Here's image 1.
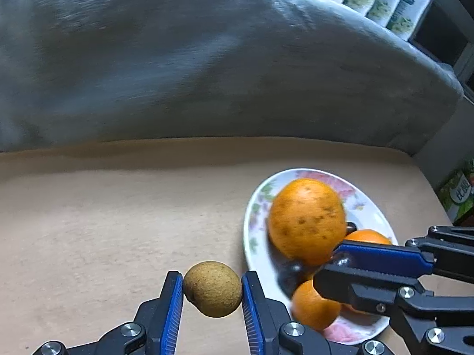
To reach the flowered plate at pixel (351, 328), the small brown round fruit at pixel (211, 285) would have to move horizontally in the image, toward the right.
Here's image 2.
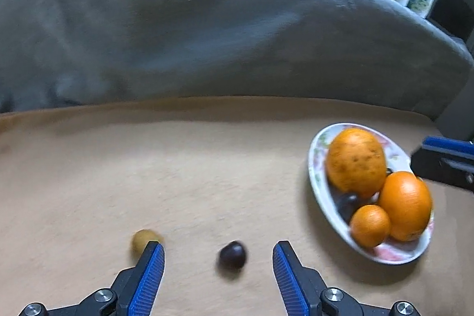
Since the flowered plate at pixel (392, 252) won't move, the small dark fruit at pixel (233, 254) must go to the right in the image to meet it.
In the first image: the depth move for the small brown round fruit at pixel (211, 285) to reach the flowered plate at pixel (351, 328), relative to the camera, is farther
